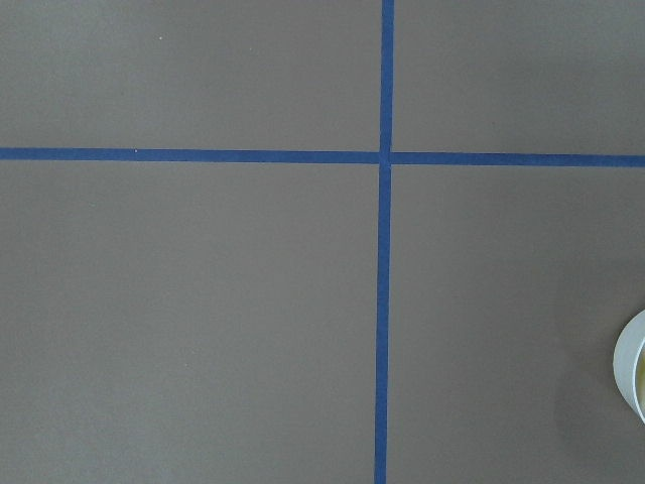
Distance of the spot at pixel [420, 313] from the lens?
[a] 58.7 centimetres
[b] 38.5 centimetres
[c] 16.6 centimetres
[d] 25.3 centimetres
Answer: b
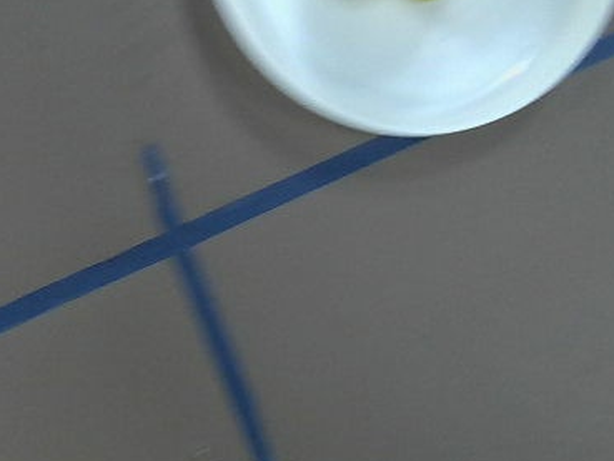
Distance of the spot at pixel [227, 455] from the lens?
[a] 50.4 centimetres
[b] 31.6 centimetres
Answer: b
